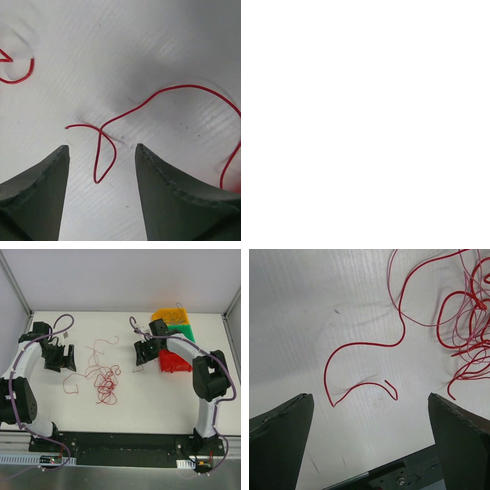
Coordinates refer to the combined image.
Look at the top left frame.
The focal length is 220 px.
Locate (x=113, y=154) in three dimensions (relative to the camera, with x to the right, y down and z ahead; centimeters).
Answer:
(-0.7, 3.2, 20.4)

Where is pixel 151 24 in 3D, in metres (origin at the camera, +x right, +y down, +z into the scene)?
(0.022, -0.070, 0.160)

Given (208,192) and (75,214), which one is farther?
(75,214)

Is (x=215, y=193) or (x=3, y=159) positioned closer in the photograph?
(x=215, y=193)

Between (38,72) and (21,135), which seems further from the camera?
(21,135)

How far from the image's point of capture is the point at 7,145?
0.778ft

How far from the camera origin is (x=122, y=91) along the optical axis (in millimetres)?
182

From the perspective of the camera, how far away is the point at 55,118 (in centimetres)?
20.8

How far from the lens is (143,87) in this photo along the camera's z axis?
176 millimetres

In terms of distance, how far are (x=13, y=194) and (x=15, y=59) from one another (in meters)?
0.169

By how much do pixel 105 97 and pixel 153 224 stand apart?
11.6 cm

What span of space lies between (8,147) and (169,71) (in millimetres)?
191

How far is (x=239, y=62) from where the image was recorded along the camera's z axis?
0.154m

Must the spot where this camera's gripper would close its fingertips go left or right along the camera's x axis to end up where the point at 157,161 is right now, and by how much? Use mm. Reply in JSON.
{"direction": "right", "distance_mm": 31}

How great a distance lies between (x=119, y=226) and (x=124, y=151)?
9.1 cm

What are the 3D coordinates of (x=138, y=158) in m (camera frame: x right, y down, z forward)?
(0.011, 0.023, 0.131)

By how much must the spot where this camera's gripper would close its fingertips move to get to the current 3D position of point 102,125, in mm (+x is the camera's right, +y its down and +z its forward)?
(-4, -15, 48)

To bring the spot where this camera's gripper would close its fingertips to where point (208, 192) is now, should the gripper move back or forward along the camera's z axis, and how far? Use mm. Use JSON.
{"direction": "back", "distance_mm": 78}

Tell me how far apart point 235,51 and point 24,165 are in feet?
0.751

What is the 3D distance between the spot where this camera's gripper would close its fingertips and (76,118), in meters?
0.064

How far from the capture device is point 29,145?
228mm

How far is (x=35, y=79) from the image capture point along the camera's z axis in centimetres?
19.9

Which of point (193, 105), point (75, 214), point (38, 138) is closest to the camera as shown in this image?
point (193, 105)

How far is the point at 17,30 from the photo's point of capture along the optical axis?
188 mm

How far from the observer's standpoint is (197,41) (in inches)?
6.14

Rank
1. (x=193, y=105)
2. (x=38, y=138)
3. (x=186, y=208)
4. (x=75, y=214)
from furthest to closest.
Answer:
(x=75, y=214) → (x=38, y=138) → (x=193, y=105) → (x=186, y=208)

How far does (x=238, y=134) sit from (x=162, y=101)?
6.1cm
